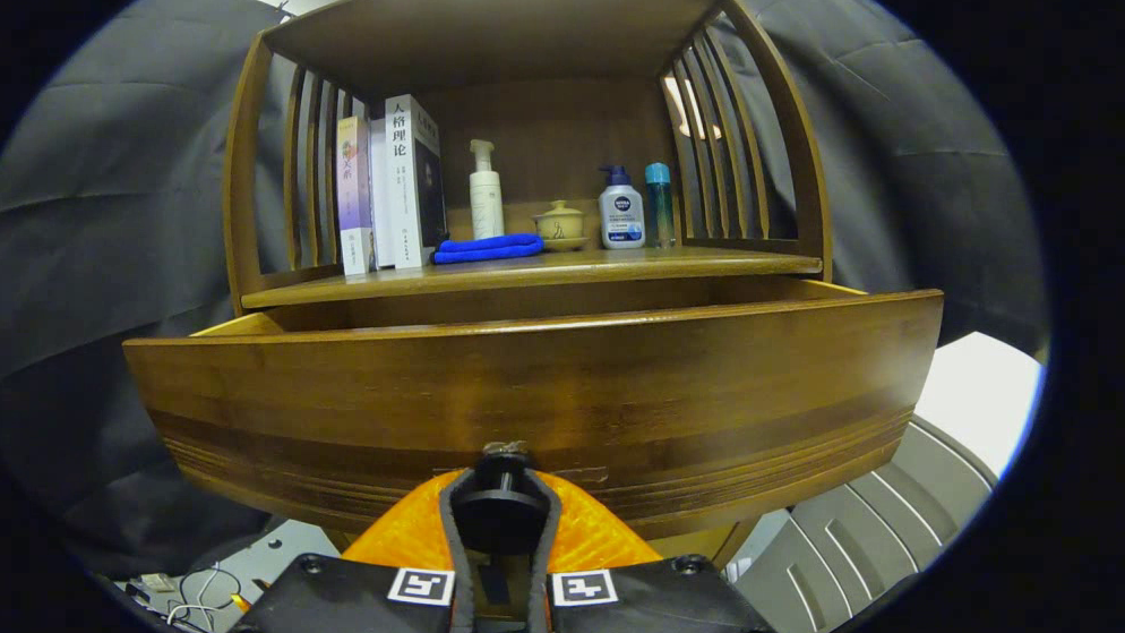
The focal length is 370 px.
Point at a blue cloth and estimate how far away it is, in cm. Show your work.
Position in the image: (507, 246)
Opposite edges: (434, 253), (542, 243)
Apparent size = sqrt((542 - 434)^2 + (253 - 243)^2) = 108 px
Physical size: about 13.3 cm
Depth = focal length * physical size / apparent size = 370 * 13.3 / 108 = 45.6 cm
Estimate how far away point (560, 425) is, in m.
0.141
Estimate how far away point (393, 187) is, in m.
0.412
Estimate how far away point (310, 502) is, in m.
0.163
